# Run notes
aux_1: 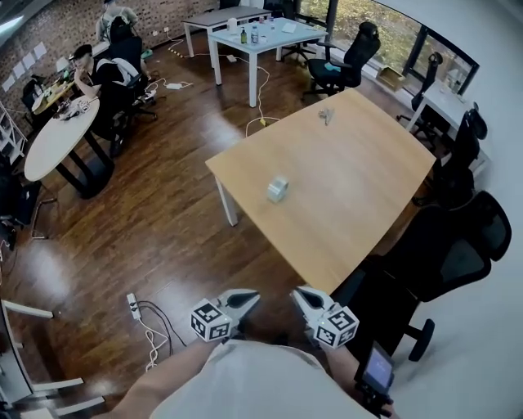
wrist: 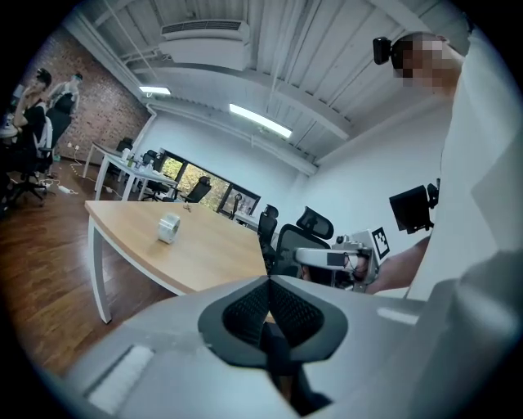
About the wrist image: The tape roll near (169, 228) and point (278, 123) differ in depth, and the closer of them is the tape roll near (169, 228).
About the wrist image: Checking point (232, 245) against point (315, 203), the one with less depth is point (232, 245).
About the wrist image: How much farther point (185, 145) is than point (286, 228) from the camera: 215 cm.
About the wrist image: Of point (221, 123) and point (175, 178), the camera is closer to point (221, 123).
